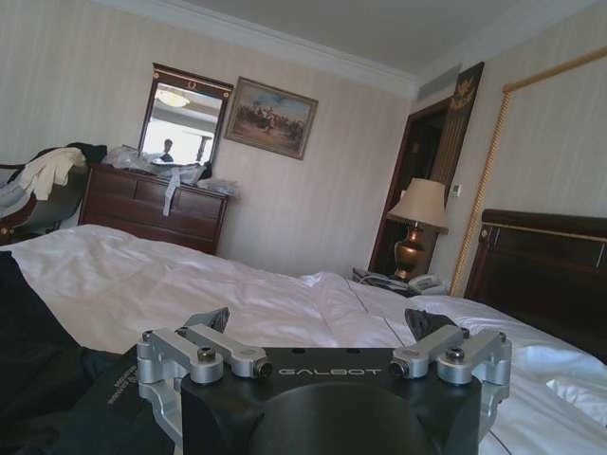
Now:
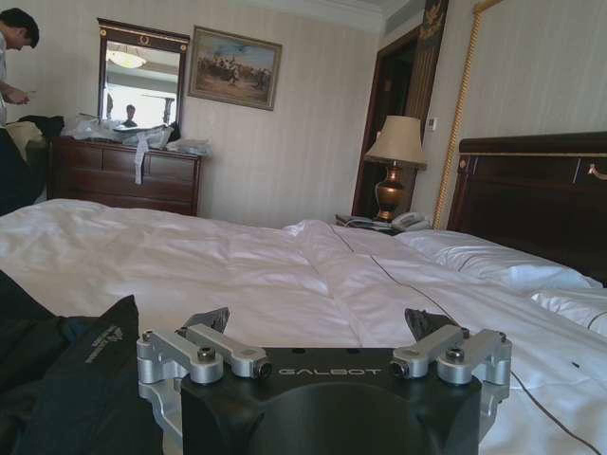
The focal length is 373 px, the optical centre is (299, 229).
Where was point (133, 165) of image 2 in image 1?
[163, 197]
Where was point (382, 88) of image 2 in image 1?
[410, 150]
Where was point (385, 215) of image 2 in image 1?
[402, 274]
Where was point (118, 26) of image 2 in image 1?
[170, 71]
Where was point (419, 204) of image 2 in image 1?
[438, 268]
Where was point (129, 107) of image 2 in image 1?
[167, 141]
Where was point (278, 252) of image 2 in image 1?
[292, 303]
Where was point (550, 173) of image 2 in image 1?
[573, 255]
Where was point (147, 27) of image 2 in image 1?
[196, 74]
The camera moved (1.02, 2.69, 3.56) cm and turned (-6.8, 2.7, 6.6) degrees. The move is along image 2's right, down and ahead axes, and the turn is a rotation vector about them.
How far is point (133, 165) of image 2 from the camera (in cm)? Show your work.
Match in image 1: (163, 197)
Lens distortion: small
With the camera's turn undone = (163, 197) rotated by (6.8, -2.7, -6.6) degrees = (135, 168)
Disparity in y = 168 - 165 = 3 px, too small to triangulate
Estimated depth ≈ 303.7 cm
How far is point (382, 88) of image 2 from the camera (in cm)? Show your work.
Match in image 1: (410, 150)
Lens distortion: small
With the camera's turn undone = (410, 150) rotated by (6.8, -2.7, -6.6) degrees = (382, 92)
Disparity in y = 92 - 88 = 4 px, too small to triangulate
Estimated depth ≈ 370.0 cm
